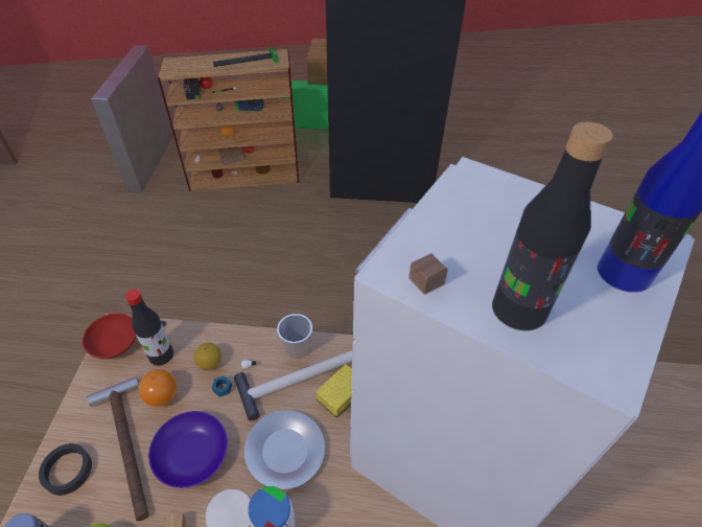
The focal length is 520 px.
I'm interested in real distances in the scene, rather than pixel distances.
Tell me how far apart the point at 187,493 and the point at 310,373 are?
0.350 metres

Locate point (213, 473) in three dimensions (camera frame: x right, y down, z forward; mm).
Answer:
(-270, 412, 1001)

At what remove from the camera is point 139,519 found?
0.959 m

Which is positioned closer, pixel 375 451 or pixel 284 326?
pixel 375 451

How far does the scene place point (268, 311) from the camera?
7.459ft

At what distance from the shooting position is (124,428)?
1.068m

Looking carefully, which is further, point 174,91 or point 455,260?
point 174,91

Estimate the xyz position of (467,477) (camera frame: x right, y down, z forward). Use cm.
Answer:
(17.3, 31.9, 78.7)

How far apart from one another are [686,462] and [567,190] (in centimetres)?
91.1

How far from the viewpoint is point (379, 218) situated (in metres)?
2.688

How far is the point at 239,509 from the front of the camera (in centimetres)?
98.5

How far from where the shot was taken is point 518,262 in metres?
0.521

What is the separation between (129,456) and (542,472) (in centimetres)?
79.2

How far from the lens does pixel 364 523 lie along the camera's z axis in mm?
981

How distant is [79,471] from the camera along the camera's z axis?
1005 mm

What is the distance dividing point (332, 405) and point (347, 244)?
1.512 meters

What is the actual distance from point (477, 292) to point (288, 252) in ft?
6.418

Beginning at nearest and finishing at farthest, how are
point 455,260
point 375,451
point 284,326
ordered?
point 455,260 < point 375,451 < point 284,326

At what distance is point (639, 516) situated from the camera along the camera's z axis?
100.7 centimetres

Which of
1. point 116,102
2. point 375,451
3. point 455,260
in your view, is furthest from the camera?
point 116,102

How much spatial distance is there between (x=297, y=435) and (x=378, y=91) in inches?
66.04

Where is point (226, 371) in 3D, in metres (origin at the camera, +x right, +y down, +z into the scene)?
(-0.292, 0.253, 1.192)

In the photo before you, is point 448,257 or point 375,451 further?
point 375,451
